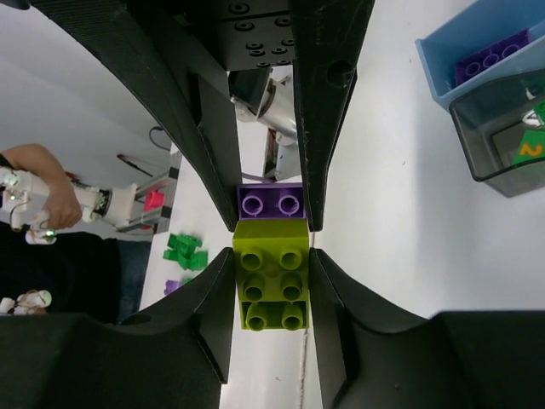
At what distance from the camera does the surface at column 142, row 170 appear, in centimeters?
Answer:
186.4cm, roughly.
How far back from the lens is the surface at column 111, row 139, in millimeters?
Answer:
The depth is 1577mm.
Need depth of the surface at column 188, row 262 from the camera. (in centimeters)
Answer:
I'd estimate 67.2cm.
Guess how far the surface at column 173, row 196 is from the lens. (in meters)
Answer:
It's 0.872m away.
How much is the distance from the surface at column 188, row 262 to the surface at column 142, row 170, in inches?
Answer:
I'd say 53.7in.
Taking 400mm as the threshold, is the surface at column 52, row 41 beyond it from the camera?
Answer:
Yes.
